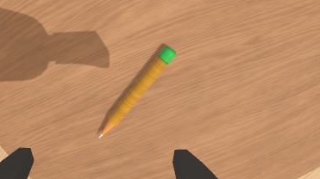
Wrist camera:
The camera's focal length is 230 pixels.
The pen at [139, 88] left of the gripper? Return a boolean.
false
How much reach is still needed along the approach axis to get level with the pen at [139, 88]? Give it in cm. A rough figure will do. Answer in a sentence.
Ignoring sideways offset, the pen at [139, 88] is ahead of the fingertips along the gripper's pointing direction by 8 cm.
